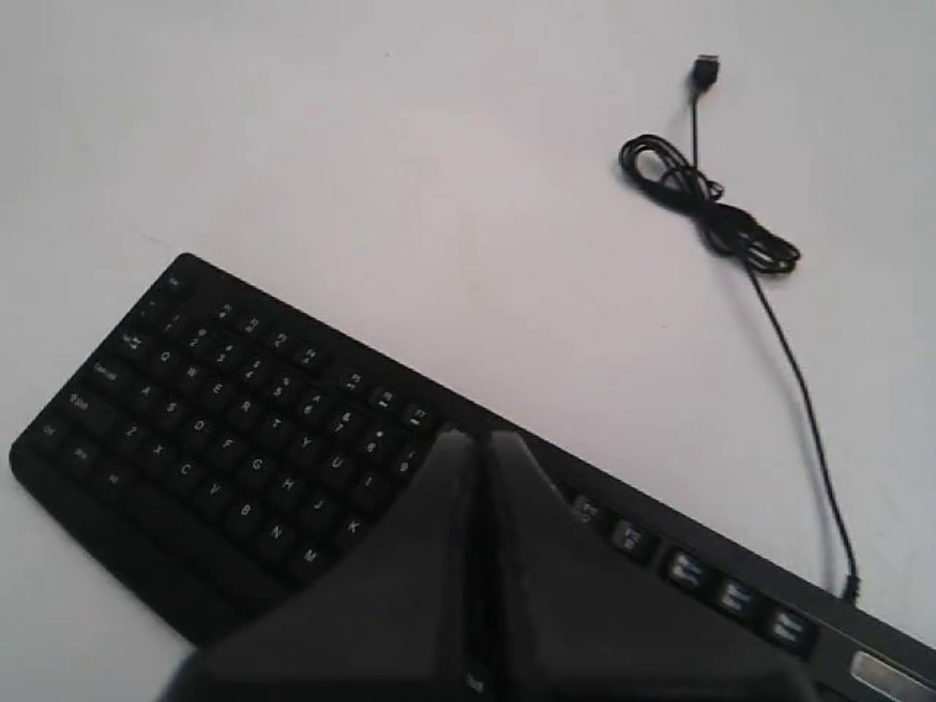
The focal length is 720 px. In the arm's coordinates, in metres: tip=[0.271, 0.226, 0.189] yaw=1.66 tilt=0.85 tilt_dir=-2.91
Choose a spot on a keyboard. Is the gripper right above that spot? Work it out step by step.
Keyboard: pixel (223, 452)
Spot straight below the gripper: (537, 629)
Offset right in the image ~ -0.141 m
Offset up in the image ~ 0.074 m
Image right, in the arm's axes = (cos(yaw), sin(yaw)) = (cos(1.66), sin(1.66)) = (-0.089, 0.996)
Image up, in the arm's axes = (-sin(yaw), cos(yaw)) = (-0.996, -0.089)
Move = offset right * image right + offset up * image up = -0.141 * (-0.089, 0.996) + 0.074 * (-0.996, -0.089) = (-0.061, -0.147) m
Goal = tip + move = (0.271, 0.226) + (-0.061, -0.147) = (0.210, 0.079) m
Length of the move = sqrt((-0.061)**2 + (-0.147)**2) = 0.159 m
Lined up (within 0.02 m)? 0.159 >= 0.02, so no
